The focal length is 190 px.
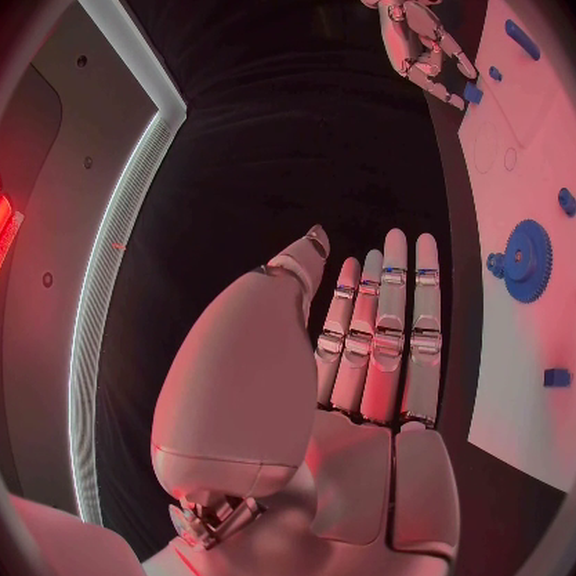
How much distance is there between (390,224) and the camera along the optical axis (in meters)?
0.61

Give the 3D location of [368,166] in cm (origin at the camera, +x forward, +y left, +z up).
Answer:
(68.7, -33.2, 41.2)

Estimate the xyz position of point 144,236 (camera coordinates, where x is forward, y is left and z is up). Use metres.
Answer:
(0.909, 0.847, 0.251)

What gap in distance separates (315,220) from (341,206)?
11.1 centimetres

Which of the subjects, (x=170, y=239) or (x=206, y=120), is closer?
(x=170, y=239)

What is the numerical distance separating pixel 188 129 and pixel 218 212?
0.87 metres

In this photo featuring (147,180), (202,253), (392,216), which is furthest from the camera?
(147,180)

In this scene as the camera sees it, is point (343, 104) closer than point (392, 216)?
No

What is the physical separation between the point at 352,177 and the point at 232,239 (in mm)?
531

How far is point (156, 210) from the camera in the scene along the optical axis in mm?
938

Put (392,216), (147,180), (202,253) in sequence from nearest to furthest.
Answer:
(392,216) → (202,253) → (147,180)

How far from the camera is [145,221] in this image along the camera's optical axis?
3.091 ft

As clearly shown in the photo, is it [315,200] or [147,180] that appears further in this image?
[147,180]

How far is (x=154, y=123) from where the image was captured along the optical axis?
0.95 meters

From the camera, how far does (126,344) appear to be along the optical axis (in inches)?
29.87

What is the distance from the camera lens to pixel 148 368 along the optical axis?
69.9cm

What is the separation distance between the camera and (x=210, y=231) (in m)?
0.79

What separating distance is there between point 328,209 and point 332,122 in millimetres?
453

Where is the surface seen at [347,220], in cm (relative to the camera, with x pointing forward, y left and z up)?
(65.1, -21.6, 19.9)

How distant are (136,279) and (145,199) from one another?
19.22 inches

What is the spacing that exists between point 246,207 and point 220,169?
310 mm

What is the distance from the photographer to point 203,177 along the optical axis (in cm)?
90.0

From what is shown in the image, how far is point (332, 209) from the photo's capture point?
26.63 inches
